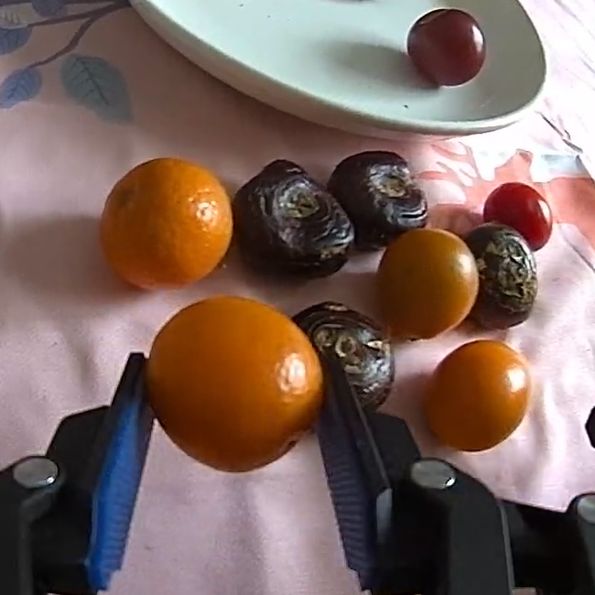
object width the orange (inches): 1.4
